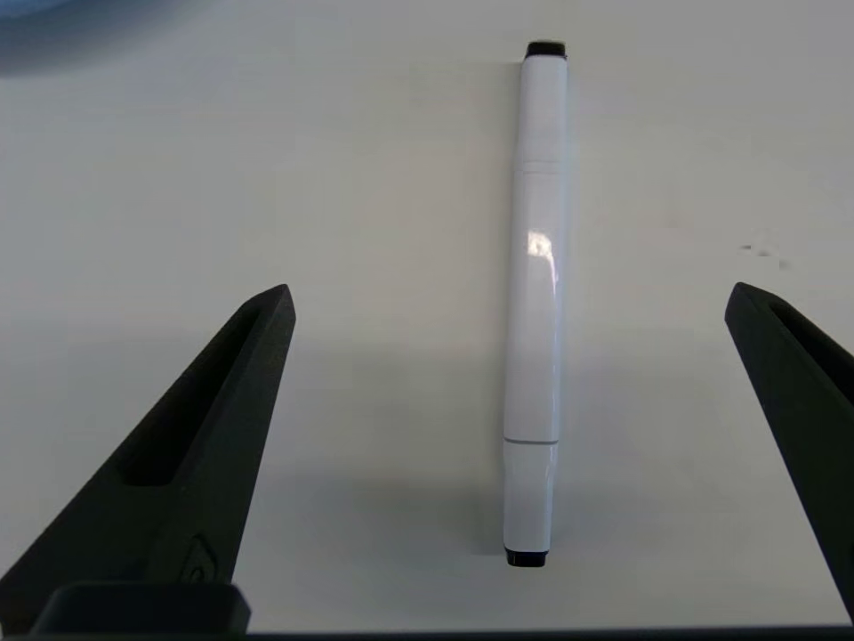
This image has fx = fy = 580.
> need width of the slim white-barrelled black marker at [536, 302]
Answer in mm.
About 17 millimeters
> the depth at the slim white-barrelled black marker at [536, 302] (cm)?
About 17.6 centimeters
